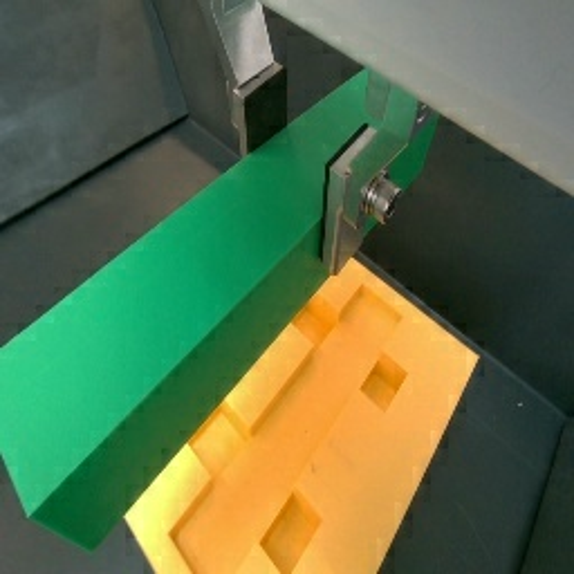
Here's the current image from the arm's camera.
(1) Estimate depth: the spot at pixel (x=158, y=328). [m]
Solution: 0.10 m.
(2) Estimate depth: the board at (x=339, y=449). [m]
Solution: 0.23 m.
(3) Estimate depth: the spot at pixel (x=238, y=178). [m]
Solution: 0.13 m.
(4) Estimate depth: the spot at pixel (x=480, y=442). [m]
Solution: 0.29 m.
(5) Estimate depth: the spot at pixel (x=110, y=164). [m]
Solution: 0.47 m.
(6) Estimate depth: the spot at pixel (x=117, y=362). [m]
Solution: 0.09 m.
